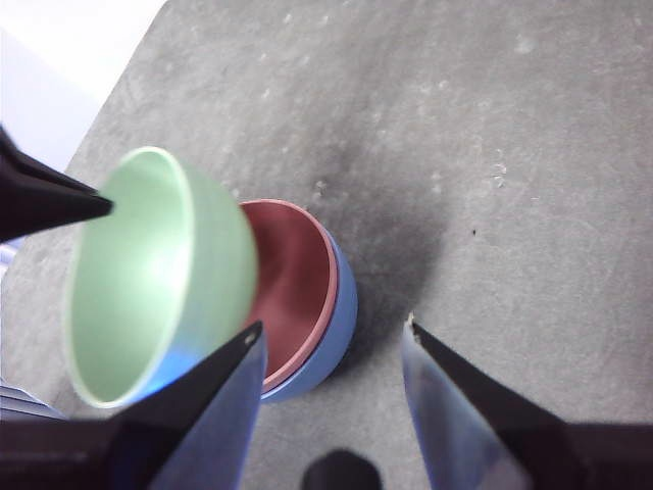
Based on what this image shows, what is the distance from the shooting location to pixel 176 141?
66.0 cm

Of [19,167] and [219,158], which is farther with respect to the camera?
[219,158]

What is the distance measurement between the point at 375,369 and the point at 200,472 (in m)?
0.28

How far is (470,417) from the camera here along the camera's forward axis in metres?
0.08

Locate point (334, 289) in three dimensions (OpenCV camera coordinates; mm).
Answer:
(0, 31, 306)

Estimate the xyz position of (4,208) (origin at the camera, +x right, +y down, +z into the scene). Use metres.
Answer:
(-0.155, -0.016, 0.216)

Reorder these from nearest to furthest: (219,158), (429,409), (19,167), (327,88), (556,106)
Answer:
(429,409), (19,167), (556,106), (327,88), (219,158)

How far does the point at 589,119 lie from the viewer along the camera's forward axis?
346 millimetres

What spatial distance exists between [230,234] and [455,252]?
7.02 inches

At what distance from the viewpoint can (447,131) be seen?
1.352ft

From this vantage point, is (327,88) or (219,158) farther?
(219,158)

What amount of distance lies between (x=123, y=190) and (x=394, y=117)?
26.3 centimetres

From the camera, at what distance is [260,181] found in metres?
0.52

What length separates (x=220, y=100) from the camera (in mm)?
647

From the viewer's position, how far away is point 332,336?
30.9cm

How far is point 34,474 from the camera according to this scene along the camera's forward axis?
2.09 inches

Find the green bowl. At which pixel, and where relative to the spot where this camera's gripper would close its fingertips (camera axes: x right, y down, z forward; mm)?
(154, 271), offset (-130, -6, 201)

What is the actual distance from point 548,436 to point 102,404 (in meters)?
0.25

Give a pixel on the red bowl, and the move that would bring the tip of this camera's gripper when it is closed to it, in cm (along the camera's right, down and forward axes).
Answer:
[295, 275], offset (-3.4, 0.1, 26.3)
